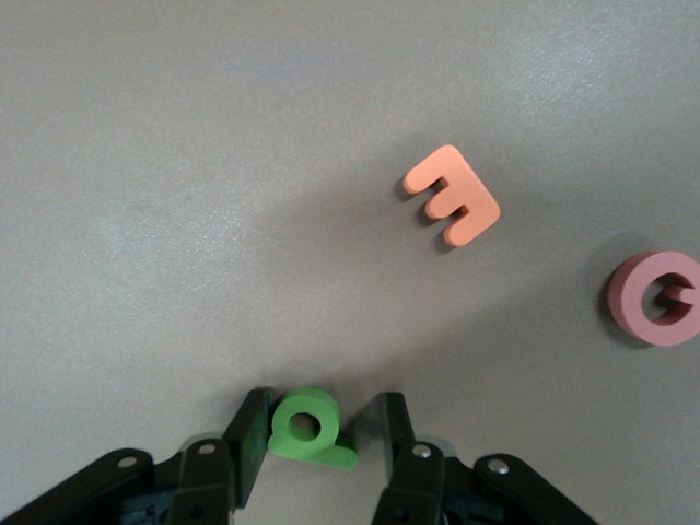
Is the surface at (536, 498) nearer the camera than the surface at (382, 275) is? Return a boolean. -> True
please estimate depth for the surface at (669, 197)
In centimetres, please. Just the number. -> 14.9
Please tell me the depth of the surface at (22, 120) as seen from the camera. In centimetres, please. Just the number. -> 14.6
Range to the surface at (340, 273) (centimetres)? Just the number. -> 15.1
